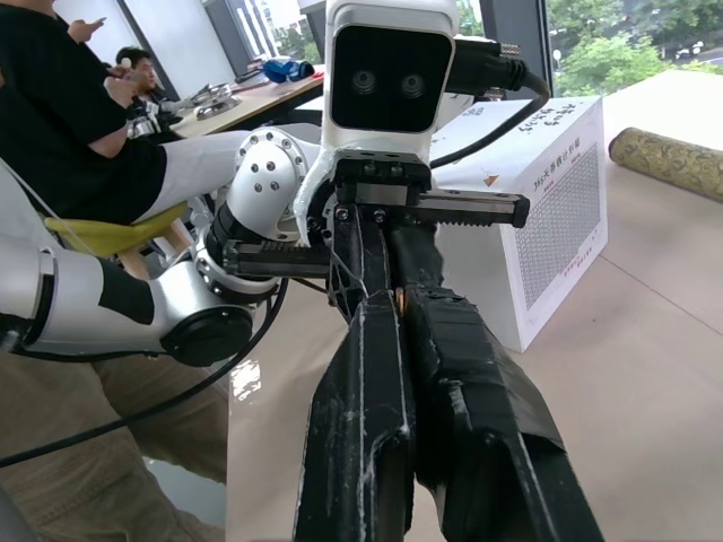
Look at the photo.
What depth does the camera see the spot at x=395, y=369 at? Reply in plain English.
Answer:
Looks like 6.5 centimeters.
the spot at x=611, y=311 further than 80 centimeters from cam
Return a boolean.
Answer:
False
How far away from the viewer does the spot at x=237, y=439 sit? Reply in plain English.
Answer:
I'd estimate 38.0 centimeters.
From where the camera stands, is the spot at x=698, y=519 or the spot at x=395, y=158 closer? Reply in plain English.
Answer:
It's the spot at x=395, y=158.
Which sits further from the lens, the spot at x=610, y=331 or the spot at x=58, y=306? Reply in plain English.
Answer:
The spot at x=610, y=331 is deeper.
